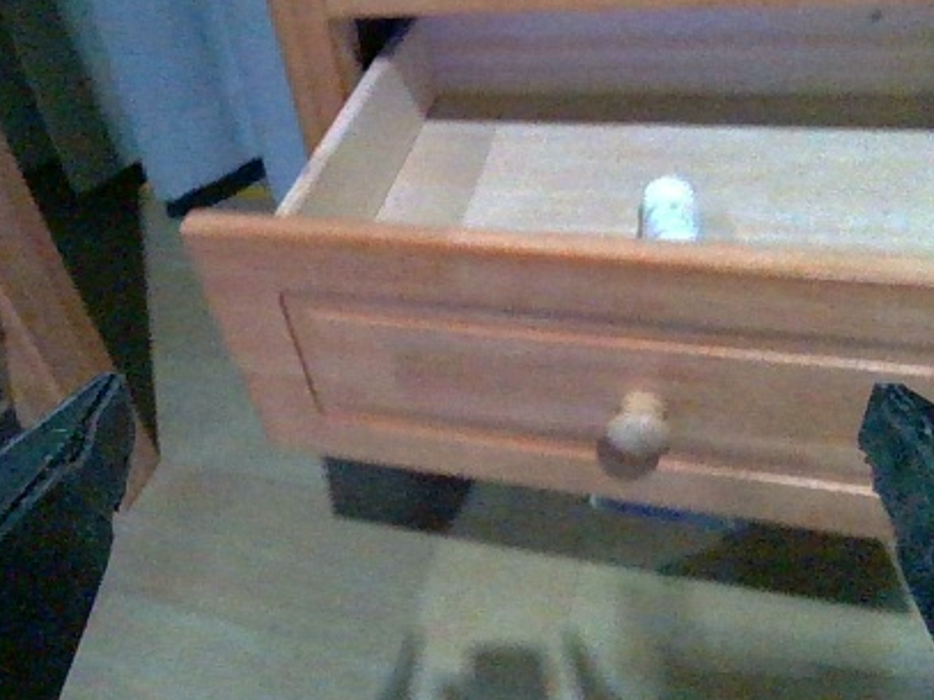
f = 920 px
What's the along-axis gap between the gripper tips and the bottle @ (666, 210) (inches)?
~11.5 inches
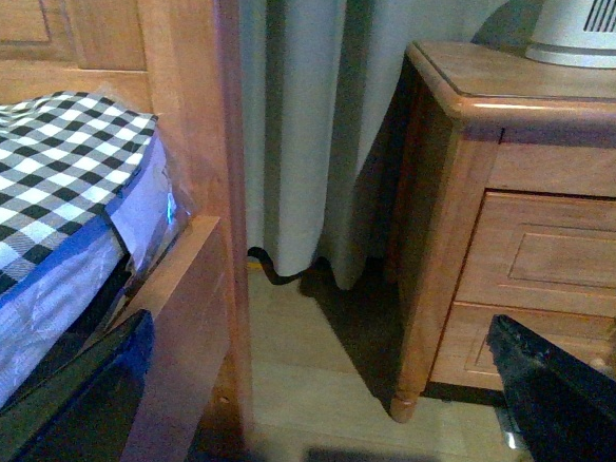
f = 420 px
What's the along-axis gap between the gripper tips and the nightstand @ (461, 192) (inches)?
~12.1 inches
